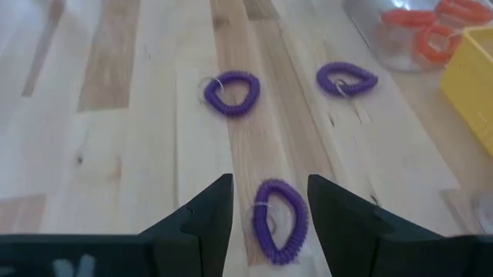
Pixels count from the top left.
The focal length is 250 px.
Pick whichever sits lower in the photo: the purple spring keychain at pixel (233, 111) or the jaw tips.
the jaw tips
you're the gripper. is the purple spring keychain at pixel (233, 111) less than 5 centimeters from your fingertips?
no
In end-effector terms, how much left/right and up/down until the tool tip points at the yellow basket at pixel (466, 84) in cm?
right by 17.7 centimeters / up by 2.6 centimeters
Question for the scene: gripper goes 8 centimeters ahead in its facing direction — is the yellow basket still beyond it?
yes
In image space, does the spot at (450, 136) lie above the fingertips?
yes
